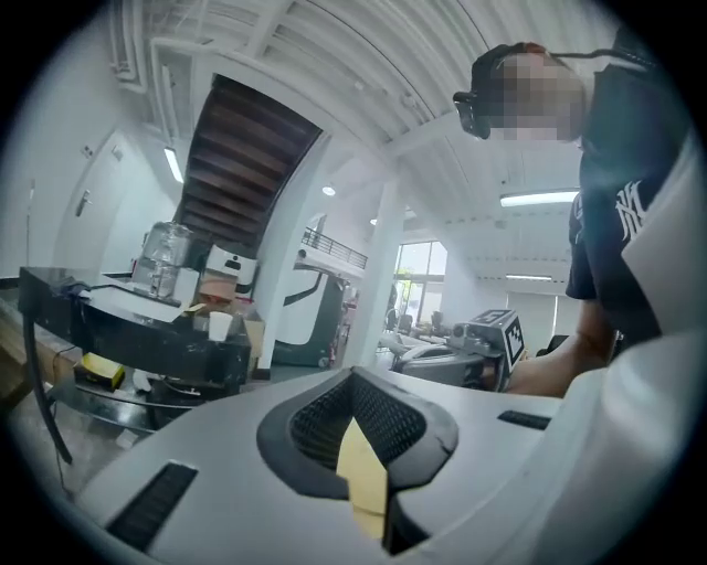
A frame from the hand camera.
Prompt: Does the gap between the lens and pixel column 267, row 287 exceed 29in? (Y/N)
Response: Y

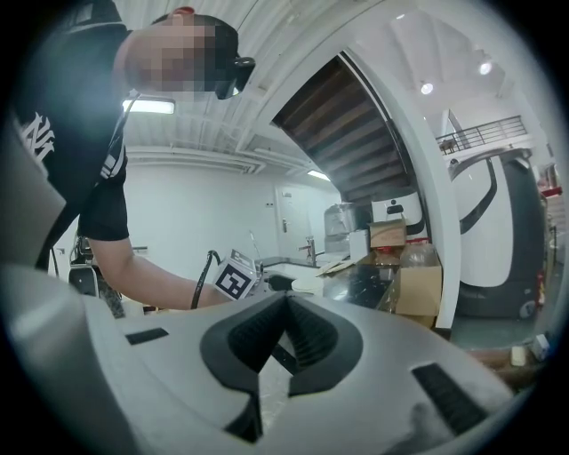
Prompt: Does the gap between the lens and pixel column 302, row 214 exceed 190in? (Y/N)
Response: N

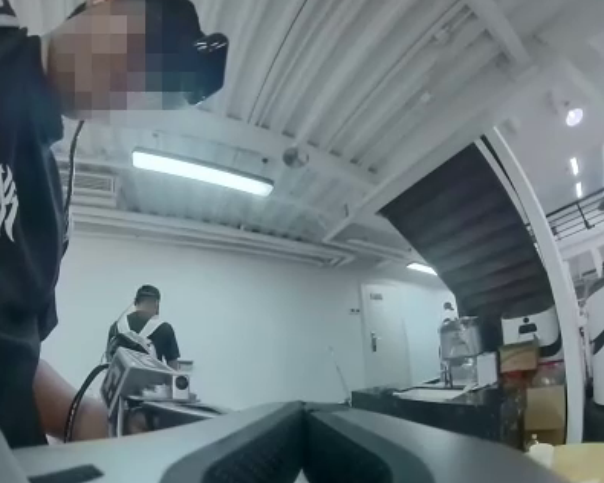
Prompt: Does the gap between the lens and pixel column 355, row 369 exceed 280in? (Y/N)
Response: N

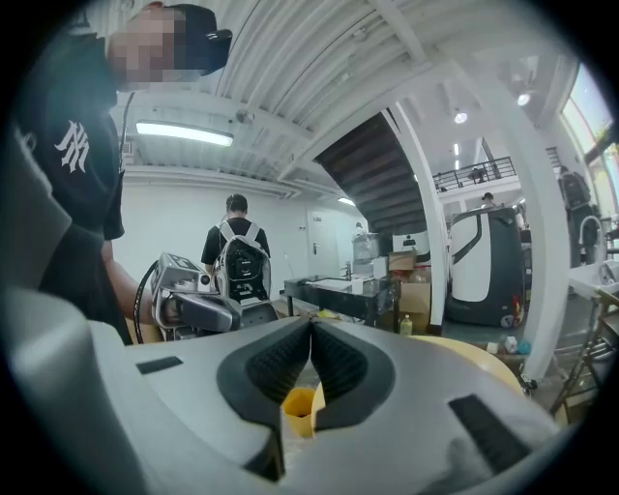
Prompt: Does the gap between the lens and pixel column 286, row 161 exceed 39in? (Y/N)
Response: Y

